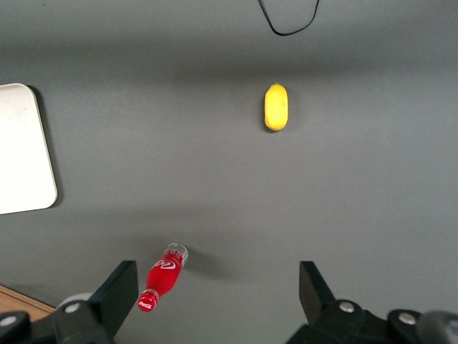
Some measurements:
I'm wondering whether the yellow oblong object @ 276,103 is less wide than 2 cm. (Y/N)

N

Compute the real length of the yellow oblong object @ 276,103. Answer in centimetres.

It comes to about 8.7 cm.

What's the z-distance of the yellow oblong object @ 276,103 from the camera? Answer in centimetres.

Close to 50.6 cm.

